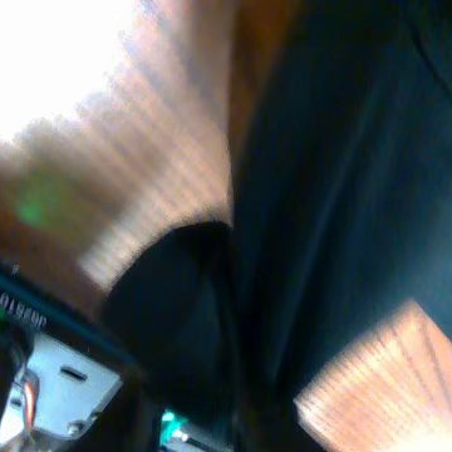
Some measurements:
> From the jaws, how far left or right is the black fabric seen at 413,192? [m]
Around 0.099m to the right.
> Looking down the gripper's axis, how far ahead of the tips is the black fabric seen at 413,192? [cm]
9.9cm.
